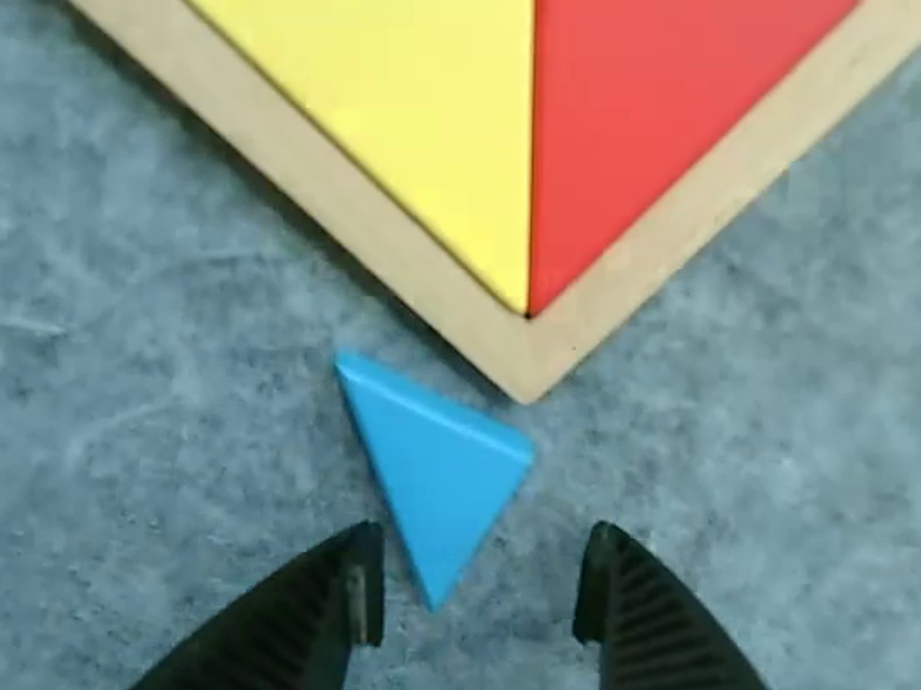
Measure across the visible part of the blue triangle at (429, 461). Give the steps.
Real size ≈ 2.3 cm
Edges: (378, 482), (514, 428)
Apparent size = √((514 − 378)² + (482 − 428)²) = 146 px
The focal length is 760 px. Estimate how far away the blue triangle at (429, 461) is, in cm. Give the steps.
Depth = focal length × real size / apparent size = 760 × 2.3 / 146 = 12.0 cm
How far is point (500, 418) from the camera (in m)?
0.12
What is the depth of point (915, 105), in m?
0.10
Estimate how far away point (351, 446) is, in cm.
12.7
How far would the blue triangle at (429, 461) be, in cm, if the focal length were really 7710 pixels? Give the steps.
Depth = focal length × real size / apparent size = 7710 × 2.3 / 146 = 121.5 cm
